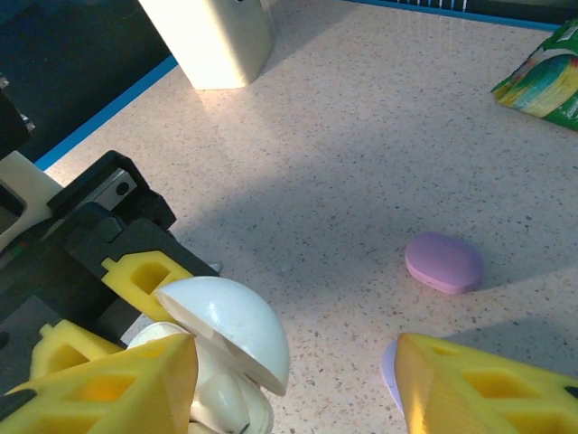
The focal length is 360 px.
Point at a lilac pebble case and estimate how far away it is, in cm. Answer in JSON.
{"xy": [442, 262], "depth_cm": 27.5}
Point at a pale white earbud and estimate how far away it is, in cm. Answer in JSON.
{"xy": [219, 403], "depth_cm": 9.3}
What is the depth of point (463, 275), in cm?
26.6
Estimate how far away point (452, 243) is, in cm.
28.1
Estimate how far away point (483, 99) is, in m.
0.39
